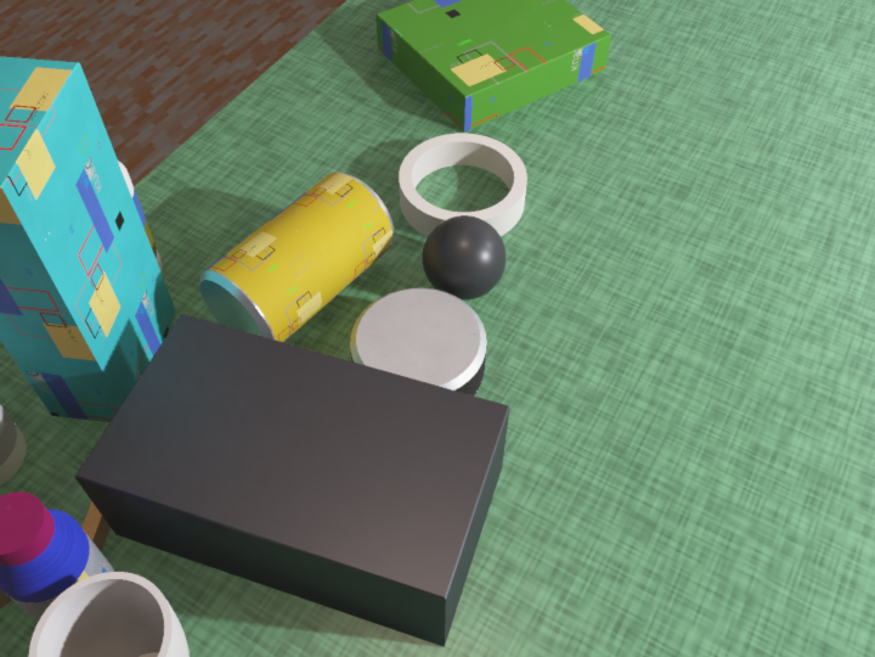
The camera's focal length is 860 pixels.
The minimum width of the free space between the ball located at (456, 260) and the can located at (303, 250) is 23 millimetres.
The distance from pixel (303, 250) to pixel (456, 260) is 97 millimetres.
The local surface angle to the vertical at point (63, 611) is 1°.
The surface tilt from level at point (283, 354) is 0°.
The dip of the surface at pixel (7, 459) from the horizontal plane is 89°.
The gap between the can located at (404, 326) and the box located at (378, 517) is 11 millimetres.
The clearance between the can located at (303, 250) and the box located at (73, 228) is 26 millimetres.
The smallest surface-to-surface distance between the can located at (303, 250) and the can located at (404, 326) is 27 millimetres.
